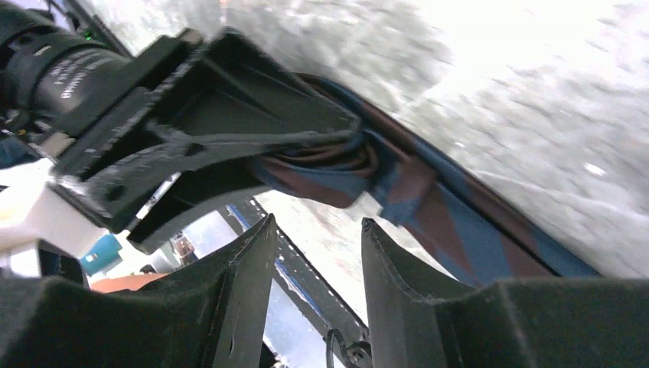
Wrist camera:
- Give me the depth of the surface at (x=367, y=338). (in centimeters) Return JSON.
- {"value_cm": 32.3}
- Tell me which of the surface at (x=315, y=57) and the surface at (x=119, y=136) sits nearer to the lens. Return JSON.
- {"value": "surface at (x=119, y=136)"}
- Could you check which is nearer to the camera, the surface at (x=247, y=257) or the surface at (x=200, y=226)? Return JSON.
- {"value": "surface at (x=247, y=257)"}
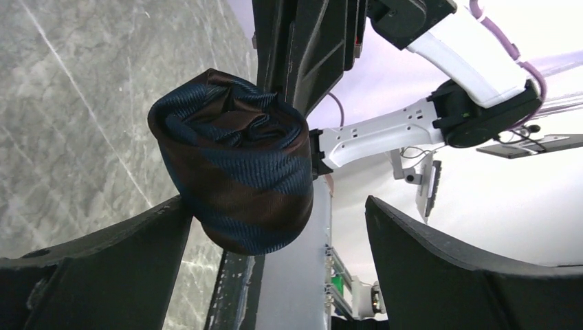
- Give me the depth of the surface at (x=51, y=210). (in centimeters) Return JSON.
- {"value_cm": 24.5}
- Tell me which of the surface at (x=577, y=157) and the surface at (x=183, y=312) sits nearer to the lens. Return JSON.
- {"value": "surface at (x=183, y=312)"}
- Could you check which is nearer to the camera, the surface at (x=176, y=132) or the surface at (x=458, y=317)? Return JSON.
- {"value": "surface at (x=458, y=317)"}
